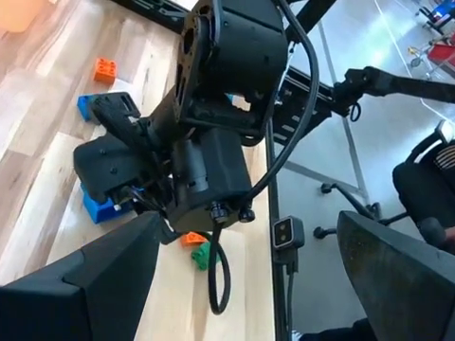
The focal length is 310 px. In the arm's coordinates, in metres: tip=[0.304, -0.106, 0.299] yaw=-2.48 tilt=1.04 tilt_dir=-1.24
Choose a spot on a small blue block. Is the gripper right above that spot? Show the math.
Small blue block: at (102, 212)
Where the gripper would land: (97, 334)
Gap right in the image ≈ -0.027 m
Gap up in the image ≈ 0.131 m
Image right, in the arm's axes = (cos(yaw), sin(yaw)) = (cos(-2.48), sin(-2.48)) = (-0.789, -0.614)
Image up, in the arm's axes = (-sin(yaw), cos(yaw)) = (0.614, -0.789)
Move = gap right × image right + gap up × image up = -0.027 × (-0.789, -0.614) + 0.131 × (0.614, -0.789) = (0.102, -0.087) m
New position = tip + move = (0.304, -0.106) + (0.102, -0.087) = (0.406, -0.193) m
Length of the move = √(0.102² + (-0.087)²) = 0.134 m
Lined up (within 0.02 m)? 0.134 ≥ 0.02, so no
